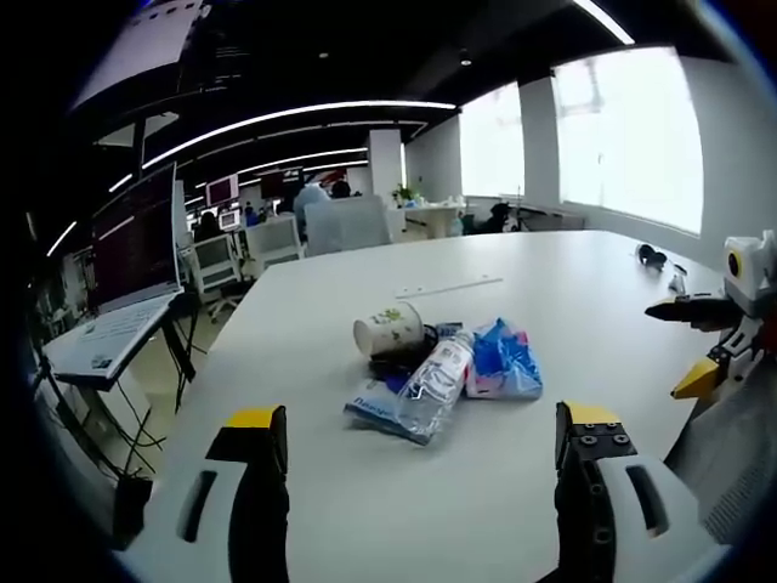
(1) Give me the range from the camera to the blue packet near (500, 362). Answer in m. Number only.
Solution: 0.30
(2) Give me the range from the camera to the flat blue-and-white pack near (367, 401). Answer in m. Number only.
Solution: 0.29
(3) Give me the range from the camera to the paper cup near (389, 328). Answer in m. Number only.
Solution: 0.34
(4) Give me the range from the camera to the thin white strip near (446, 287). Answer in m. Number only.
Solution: 0.64
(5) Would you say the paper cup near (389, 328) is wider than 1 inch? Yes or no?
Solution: Yes
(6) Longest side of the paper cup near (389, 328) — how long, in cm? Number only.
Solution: 10
